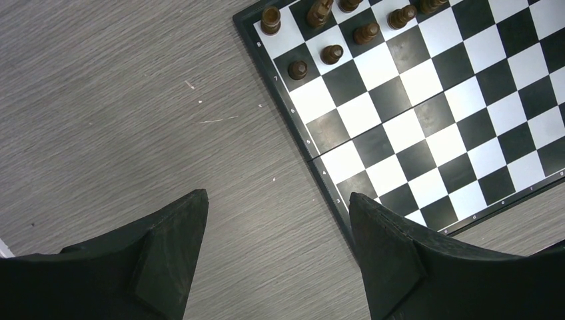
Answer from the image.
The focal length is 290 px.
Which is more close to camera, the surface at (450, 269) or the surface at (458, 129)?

Going with the surface at (450, 269).

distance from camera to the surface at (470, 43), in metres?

It's about 0.254m away.

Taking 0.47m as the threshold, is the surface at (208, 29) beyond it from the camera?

no

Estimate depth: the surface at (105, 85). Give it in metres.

I'd say 0.261m.

